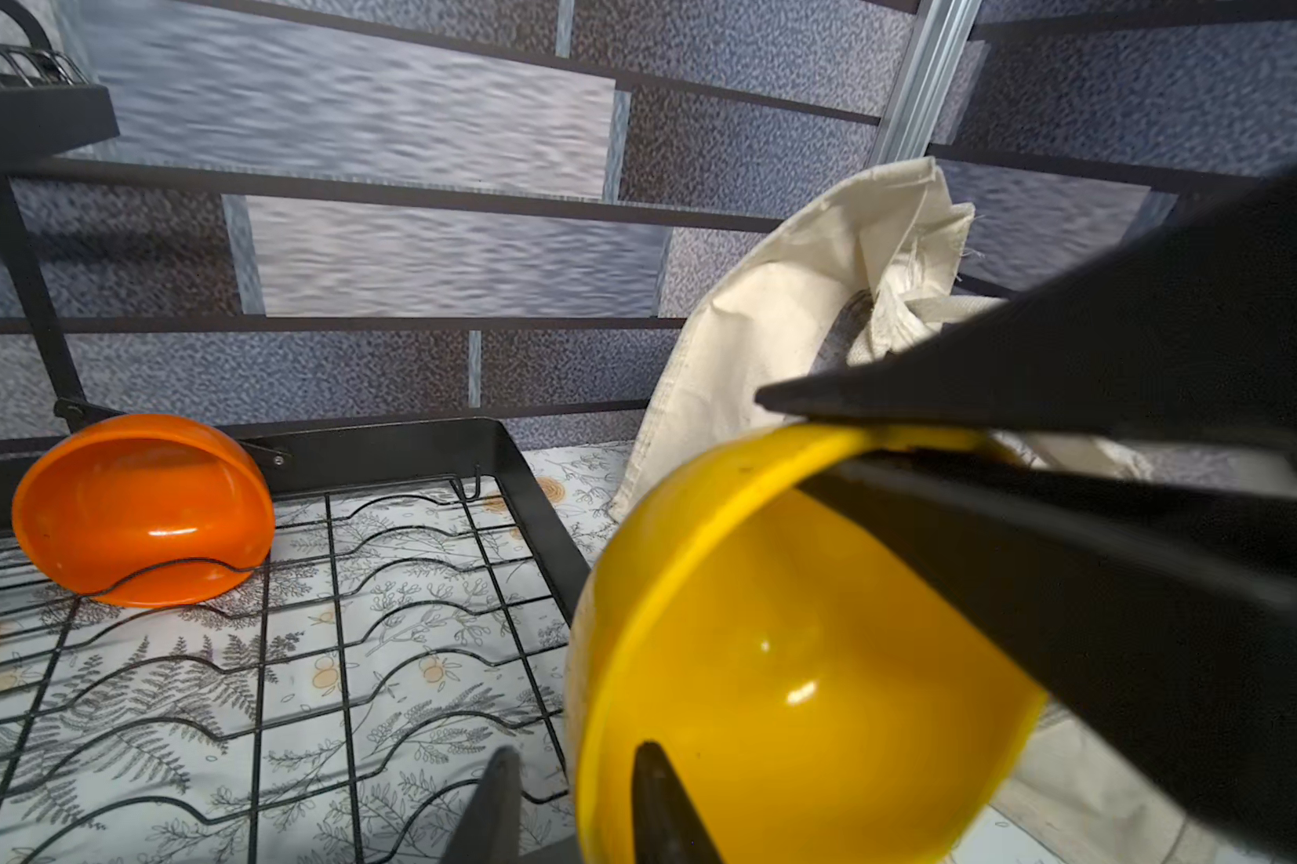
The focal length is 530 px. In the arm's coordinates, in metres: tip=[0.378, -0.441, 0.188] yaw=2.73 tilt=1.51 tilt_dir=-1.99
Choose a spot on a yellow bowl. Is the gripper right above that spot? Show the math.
Yellow bowl: at (841, 716)
Where the gripper would land: (570, 766)
Gap right in the picture ~ 0.071 m
Gap up in the picture ~ 0.029 m
Picture right, in the arm's axes = (cos(yaw), sin(yaw)) = (cos(2.73), sin(2.73)) = (-0.916, 0.400)
Picture up, in the arm's axes = (-sin(yaw), cos(yaw)) = (-0.400, -0.916)
Move = gap right * picture right + gap up * picture up = 0.071 * (-0.916, 0.400) + 0.029 * (-0.400, -0.916) = (-0.077, 0.002) m
Target = tip + move = (0.378, -0.441) + (-0.077, 0.002) = (0.301, -0.439) m
Length of the move = sqrt((-0.077)**2 + 0.002**2) = 0.077 m
Lined up (within 0.02 m)? 0.077 >= 0.02, so no
